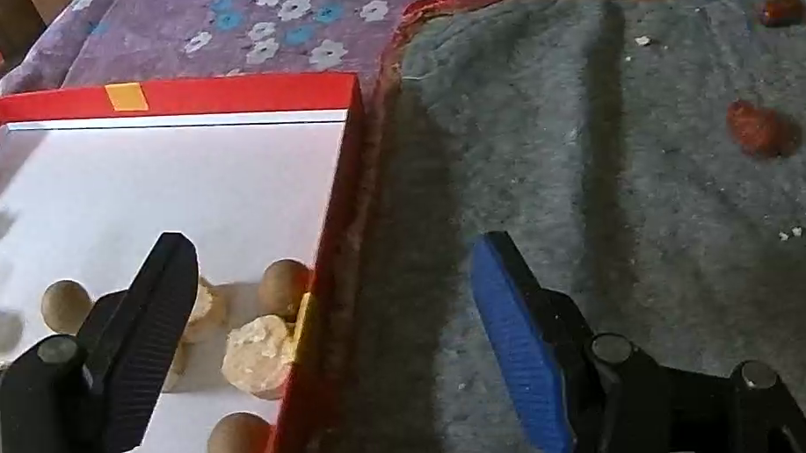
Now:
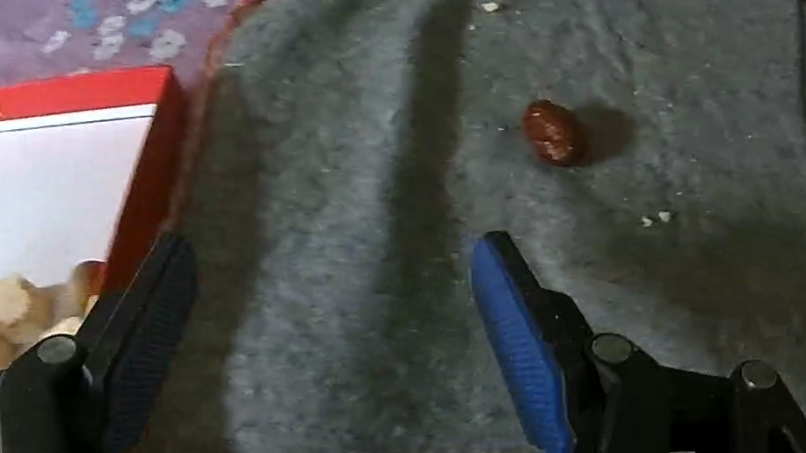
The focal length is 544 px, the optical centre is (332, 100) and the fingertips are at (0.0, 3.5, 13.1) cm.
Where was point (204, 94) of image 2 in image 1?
[382, 104]
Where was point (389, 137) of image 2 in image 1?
[574, 153]
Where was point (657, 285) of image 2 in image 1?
[795, 291]
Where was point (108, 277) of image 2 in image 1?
[316, 276]
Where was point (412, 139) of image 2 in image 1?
[593, 155]
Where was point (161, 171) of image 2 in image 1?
[351, 175]
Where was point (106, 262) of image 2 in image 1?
[311, 262]
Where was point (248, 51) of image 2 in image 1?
[425, 66]
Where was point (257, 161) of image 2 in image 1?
[445, 170]
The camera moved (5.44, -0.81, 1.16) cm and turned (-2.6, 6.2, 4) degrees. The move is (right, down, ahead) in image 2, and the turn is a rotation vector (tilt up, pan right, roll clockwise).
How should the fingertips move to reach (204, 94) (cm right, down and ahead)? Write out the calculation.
Same point in image 1: (382, 104)
Lens distortion: small
Without the rotation = (382, 104) rotated by (2.6, -6.2, -4) degrees = (322, 78)
Shift in x = 322 - 204 = 118 px
Pixels from centre = 322 - 332 = -10 px
Depth = (focal length * move right - pixels from centre * move ahead) / shift = (544 * 5.44 - (-10) * 1.16) / 118 = (2959.36 - (-11.6)) / 118 = 2970.96 / 118 = 25.2 cm
Right of the camera ~ -6.1 cm
Down from the camera ~ -0.3 cm
From the fingertips = (right, down, depth) - fingertips = (-6.1, -0.3, 25.2) - (0.0, 3.5, 13.1) = (-6.1, -3.8, 12.1) cm
Between the fingers? no
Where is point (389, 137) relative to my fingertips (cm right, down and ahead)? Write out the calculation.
Same point in image 1: (574, 153)
Lens distortion: too large to triangulate
Estimated depth ~ 20.3 cm
Right of the camera = (x - centre x) * depth / focal length = (389 - 332) * 20.3 / 544 = 2.1 cm
Down from the camera = (y - centre y) * depth / focal length = (137 - 100) * 20.3 / 544 = 1.4 cm
From the fingertips = (right, down, depth) - fingertips = (2.1, 1.4, 20.3) - (0.0, 3.5, 13.1) = (2.1, -2.1, 7.2) cm
Between the fingers? no
